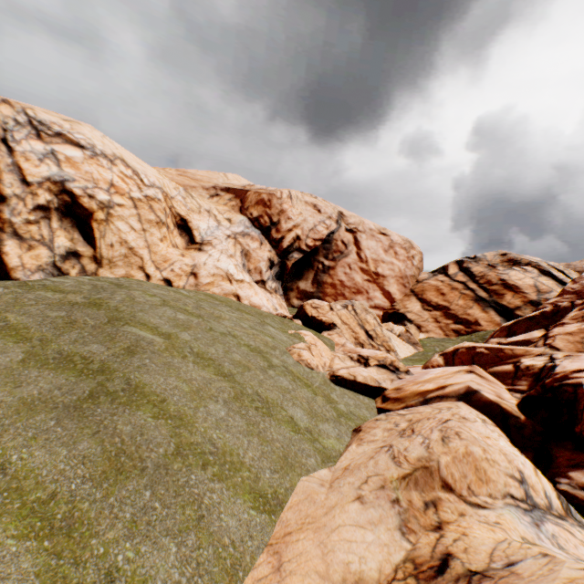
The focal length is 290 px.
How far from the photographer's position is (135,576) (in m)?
5.05

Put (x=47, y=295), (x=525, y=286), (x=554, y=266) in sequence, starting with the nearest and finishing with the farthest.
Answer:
(x=47, y=295) → (x=525, y=286) → (x=554, y=266)

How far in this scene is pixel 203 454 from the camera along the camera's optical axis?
741cm

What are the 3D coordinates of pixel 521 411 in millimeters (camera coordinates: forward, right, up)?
(11211, 8811, -4572)

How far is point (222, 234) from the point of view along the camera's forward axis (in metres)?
29.8

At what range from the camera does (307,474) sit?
8281 mm

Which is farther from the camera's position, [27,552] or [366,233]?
[366,233]

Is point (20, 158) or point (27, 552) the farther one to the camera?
point (20, 158)

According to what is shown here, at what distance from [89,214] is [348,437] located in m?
19.7

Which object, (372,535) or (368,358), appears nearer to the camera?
(372,535)

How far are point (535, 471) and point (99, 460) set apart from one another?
10.5 metres

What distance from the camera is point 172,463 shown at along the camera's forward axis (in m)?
6.94

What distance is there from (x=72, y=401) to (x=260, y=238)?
26676mm

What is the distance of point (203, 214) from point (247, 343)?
19.5 meters

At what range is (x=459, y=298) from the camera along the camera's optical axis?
35.6m

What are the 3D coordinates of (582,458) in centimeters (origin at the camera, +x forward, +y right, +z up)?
(820, 816, -467)

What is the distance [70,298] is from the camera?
45.3 feet

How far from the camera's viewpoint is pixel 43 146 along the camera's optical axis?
681 inches

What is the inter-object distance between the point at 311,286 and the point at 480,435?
29.4 metres

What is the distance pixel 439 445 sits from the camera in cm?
757

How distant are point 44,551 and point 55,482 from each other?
1.32m

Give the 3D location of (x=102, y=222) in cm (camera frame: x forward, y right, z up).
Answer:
(1911, -1239, 457)

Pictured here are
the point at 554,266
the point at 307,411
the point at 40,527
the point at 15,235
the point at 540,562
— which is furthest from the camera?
the point at 554,266
